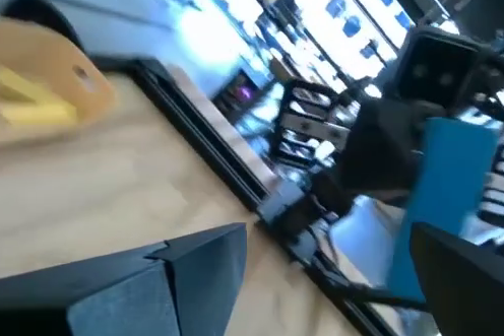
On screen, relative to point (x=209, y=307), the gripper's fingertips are higher.
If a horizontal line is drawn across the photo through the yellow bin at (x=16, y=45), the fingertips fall below it.
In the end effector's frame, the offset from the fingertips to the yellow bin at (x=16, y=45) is 29.4 cm to the left, 7.2 cm up and 25.6 cm forward.
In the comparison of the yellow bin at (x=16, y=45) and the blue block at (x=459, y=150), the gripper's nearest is the blue block.
